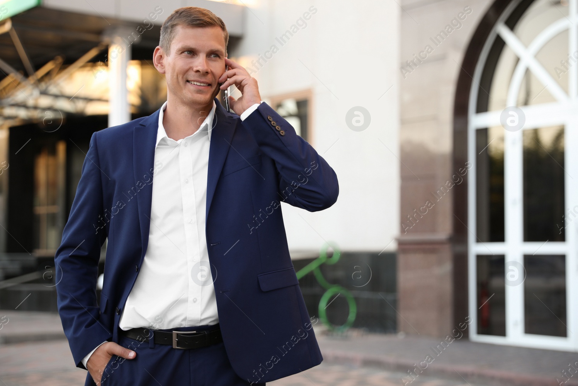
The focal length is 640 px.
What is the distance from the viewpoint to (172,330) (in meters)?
2.12

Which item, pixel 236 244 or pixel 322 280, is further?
pixel 322 280

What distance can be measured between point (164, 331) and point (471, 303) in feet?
23.5

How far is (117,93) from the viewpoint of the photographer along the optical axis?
36.5 feet

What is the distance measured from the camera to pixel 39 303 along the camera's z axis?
1315 cm

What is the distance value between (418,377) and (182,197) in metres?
5.23

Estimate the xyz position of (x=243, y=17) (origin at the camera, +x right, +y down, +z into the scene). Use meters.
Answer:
(-0.86, -3.30, 11.95)

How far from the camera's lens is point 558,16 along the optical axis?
26.2ft

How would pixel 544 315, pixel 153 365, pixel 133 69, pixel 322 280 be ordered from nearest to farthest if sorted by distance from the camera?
pixel 153 365 → pixel 544 315 → pixel 322 280 → pixel 133 69

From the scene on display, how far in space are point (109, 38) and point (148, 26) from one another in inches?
32.9

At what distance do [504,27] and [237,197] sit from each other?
737 centimetres

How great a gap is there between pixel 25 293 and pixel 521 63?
10.6 meters

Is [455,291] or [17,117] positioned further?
[17,117]

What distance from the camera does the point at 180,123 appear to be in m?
2.38

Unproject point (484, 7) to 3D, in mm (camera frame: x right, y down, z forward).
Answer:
(2539, -2399, 8288)

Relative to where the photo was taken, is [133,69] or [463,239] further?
[133,69]

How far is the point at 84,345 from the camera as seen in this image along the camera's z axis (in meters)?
2.14

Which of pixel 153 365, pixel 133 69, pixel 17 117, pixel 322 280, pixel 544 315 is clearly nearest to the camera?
pixel 153 365

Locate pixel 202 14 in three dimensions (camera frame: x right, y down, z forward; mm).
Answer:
(-309, -637, 2270)

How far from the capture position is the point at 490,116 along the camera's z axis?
8579 mm

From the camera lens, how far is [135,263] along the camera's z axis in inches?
85.5

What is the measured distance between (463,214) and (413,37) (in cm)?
259

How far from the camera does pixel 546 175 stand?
26.3 ft
